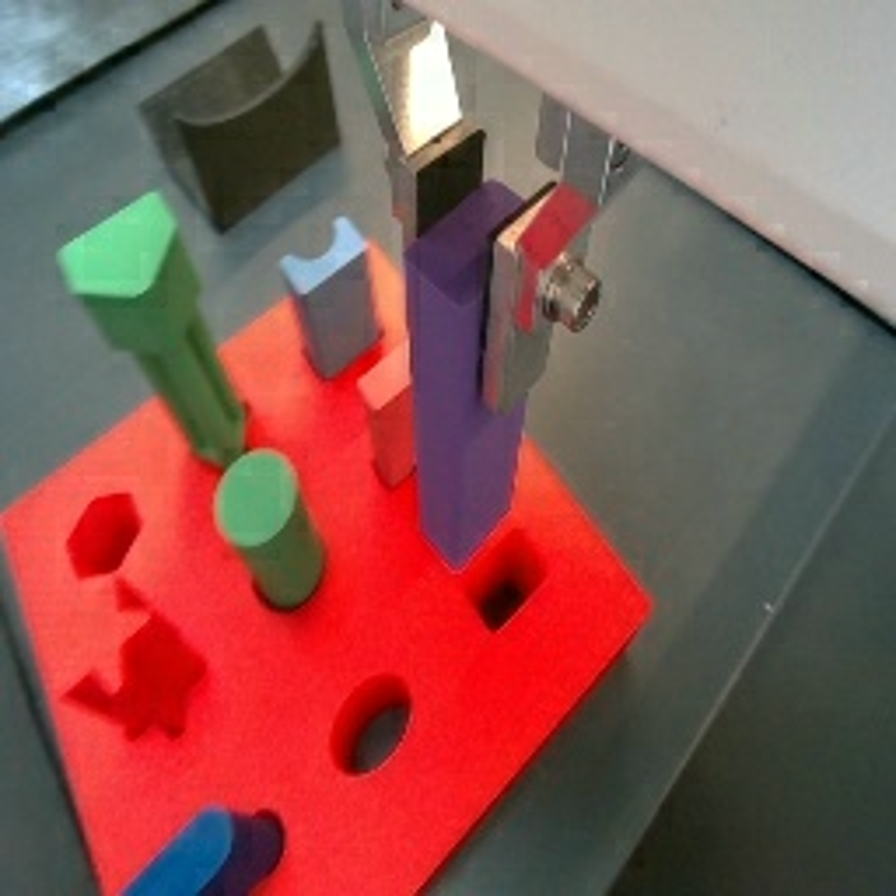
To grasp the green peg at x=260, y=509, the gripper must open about 29 mm.
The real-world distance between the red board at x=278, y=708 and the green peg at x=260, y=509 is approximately 69 mm.
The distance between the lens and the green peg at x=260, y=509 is 215 mm.
